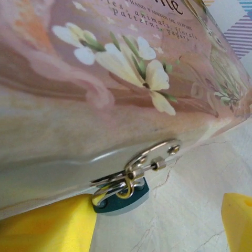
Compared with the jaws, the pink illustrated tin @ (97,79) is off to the left.
